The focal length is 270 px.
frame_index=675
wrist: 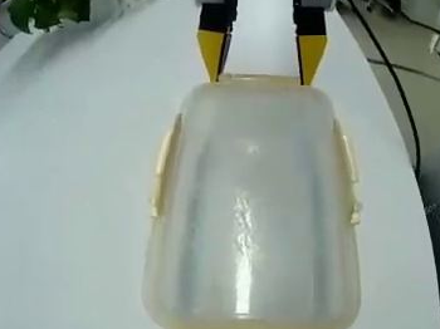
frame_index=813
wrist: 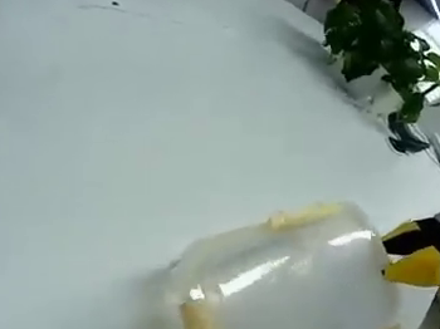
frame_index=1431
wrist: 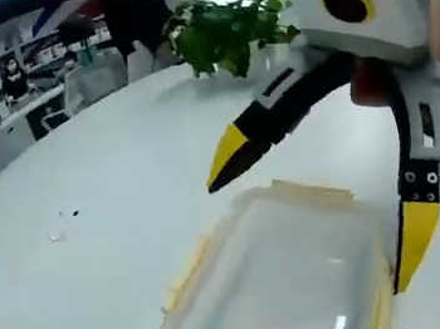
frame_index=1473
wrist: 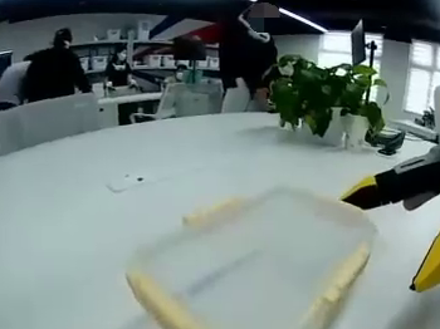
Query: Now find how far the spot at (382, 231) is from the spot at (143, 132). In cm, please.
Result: 77.8
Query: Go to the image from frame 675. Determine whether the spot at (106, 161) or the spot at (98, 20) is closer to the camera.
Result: spot at (106, 161)
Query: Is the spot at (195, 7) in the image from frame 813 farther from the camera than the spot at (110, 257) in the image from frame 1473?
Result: yes
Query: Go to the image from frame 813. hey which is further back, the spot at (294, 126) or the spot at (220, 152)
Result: spot at (294, 126)
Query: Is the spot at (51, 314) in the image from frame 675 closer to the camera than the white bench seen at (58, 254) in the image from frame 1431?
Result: yes
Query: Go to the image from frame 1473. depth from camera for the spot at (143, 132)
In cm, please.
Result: 88.4
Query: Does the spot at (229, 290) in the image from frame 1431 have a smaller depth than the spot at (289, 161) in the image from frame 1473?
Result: yes
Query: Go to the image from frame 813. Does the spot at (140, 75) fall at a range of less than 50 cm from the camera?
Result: yes
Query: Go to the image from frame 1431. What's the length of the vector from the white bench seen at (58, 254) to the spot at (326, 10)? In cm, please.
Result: 38.2
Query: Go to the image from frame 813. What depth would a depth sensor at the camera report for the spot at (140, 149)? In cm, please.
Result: 21.3
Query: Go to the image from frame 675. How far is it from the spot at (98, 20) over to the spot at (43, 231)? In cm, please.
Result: 53.8
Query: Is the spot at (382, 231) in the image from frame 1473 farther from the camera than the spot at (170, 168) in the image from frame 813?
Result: yes
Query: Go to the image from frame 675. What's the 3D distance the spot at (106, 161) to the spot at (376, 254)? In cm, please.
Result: 27.4
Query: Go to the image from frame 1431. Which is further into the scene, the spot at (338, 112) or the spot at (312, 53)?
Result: spot at (338, 112)
